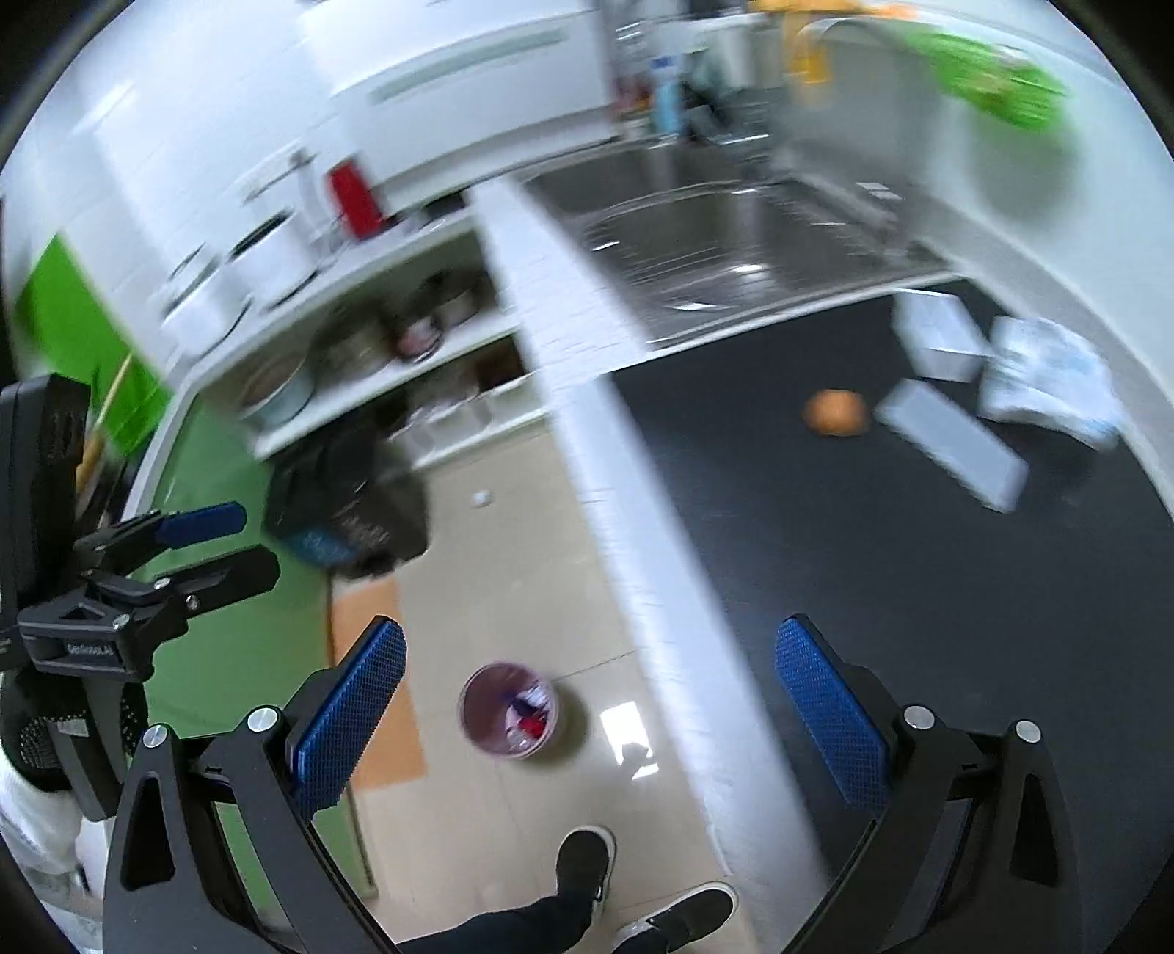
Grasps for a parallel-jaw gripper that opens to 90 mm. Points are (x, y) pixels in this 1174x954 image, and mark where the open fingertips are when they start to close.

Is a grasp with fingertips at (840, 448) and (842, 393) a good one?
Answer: Yes

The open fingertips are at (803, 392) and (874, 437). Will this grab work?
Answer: Yes

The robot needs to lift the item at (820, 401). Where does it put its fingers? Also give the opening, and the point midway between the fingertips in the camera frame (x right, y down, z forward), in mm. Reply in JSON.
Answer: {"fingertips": [[814, 451], [850, 385]], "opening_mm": 73, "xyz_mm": [163, -54, 266]}

